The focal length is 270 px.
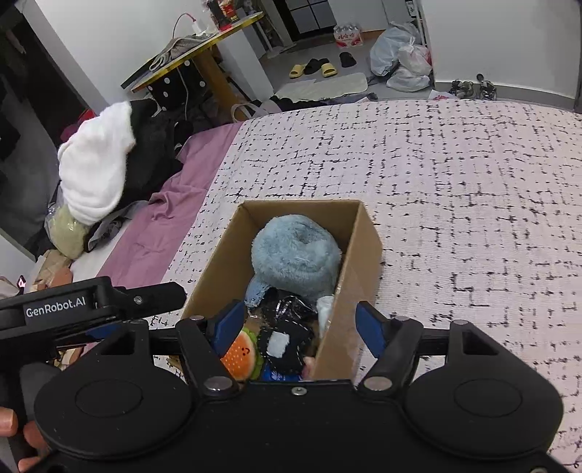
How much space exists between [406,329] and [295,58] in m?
2.71

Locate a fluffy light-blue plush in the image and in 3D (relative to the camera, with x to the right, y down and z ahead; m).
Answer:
(297, 255), at (-0.002, 0.013, 0.248)

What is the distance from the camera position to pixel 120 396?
0.04 meters

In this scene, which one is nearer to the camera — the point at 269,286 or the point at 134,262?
the point at 269,286

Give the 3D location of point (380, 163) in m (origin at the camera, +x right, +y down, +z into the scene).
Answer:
(0.130, -0.124, 0.409)

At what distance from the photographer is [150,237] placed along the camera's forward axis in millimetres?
535

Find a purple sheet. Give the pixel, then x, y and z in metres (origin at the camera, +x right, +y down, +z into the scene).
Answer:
[164, 226], at (-0.296, -0.031, 0.546)

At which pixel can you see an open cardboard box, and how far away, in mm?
(218, 269), 288 mm

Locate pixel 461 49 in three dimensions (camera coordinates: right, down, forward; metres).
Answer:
(0.800, -0.941, 0.905)

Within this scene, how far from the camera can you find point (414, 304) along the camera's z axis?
0.851 feet

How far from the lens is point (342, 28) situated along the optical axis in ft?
5.94

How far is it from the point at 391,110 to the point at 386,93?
1.04 metres

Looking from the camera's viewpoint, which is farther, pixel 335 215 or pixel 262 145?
pixel 262 145

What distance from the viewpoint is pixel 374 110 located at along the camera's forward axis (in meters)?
0.49

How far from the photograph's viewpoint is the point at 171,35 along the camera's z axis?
1204mm

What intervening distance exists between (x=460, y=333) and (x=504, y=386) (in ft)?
0.10

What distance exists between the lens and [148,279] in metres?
0.46

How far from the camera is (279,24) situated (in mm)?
2360

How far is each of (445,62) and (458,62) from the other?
7.6 cm

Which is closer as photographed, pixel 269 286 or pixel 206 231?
pixel 269 286

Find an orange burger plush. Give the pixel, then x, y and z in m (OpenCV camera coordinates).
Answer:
(240, 355), at (-0.061, 0.120, 0.262)
